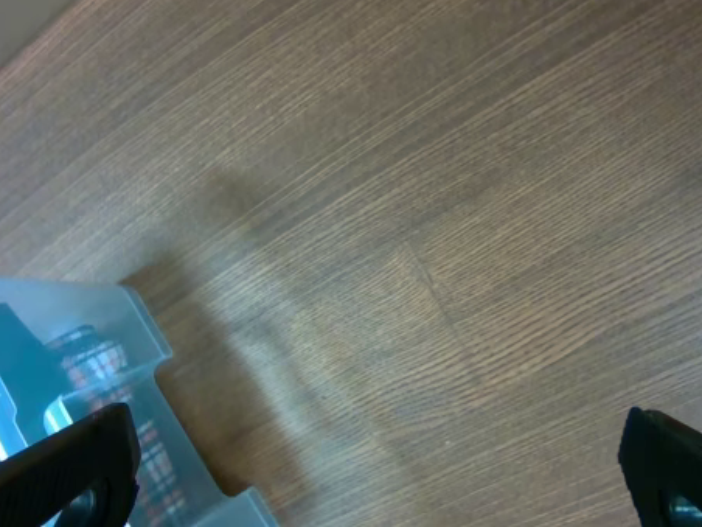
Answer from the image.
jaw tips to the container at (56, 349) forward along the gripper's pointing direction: 17 centimetres
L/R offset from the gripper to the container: Left 20 centimetres
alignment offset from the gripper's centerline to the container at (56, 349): Left 20 centimetres, then down 10 centimetres
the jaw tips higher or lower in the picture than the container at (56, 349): Lower
